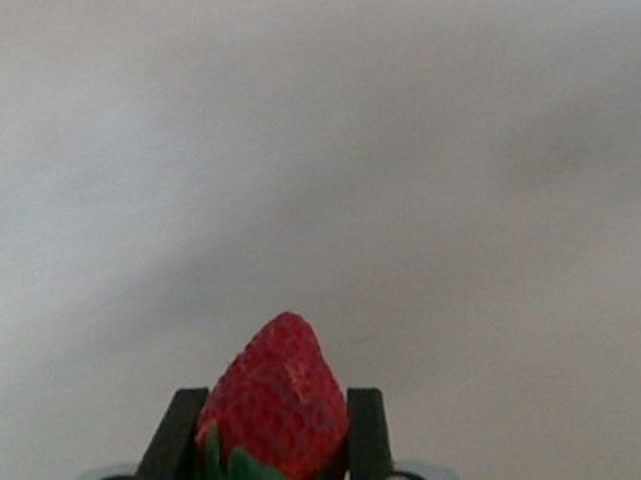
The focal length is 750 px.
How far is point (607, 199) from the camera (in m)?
0.253
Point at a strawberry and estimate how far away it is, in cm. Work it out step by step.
Pixel: (272, 423)
Opposite edges: (199, 421), (347, 421)
Apparent size = 347 - 199 = 148 px
Physical size ≈ 2.8 cm
Distance from the camera = focal length * physical size / apparent size = 750 * 2.8 / 148 = 14.2 cm
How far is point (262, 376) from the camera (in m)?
0.143
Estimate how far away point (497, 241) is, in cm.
26.5
